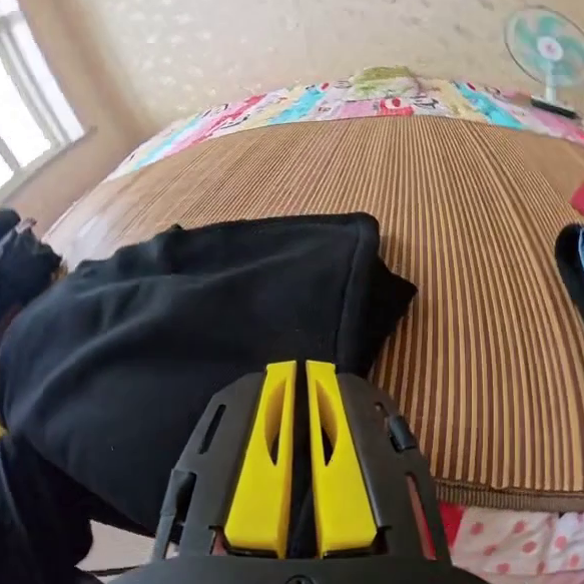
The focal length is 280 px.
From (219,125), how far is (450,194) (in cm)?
113.9

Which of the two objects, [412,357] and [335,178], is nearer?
[412,357]

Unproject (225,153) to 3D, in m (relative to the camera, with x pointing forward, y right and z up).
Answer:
(0.793, -0.189, 0.413)

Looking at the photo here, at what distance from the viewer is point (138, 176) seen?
3.268 feet

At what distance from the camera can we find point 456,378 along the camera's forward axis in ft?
0.64

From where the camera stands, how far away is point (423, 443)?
0.533 ft

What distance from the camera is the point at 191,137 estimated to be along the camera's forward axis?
1.19 metres

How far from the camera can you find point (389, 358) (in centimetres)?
22.3

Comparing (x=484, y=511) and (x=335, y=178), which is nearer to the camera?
(x=484, y=511)

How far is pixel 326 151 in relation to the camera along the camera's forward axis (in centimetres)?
61.3

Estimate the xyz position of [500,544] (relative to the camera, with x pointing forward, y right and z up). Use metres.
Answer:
(0.103, 0.147, -0.159)

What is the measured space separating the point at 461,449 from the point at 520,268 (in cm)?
23.1

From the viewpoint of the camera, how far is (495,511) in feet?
0.39

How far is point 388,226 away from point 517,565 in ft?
1.24

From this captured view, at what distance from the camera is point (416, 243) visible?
323mm

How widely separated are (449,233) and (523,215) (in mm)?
148

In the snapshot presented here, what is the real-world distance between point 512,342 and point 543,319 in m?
0.06

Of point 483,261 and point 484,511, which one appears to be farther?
point 483,261

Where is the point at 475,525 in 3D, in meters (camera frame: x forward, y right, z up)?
(0.118, 0.127, -0.146)

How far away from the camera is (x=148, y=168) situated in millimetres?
1031

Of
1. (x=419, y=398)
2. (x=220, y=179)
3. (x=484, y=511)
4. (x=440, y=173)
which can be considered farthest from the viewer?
(x=220, y=179)

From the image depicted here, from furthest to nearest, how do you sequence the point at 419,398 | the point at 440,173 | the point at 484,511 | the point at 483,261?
the point at 440,173 > the point at 483,261 > the point at 419,398 > the point at 484,511

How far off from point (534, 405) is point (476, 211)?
0.932ft
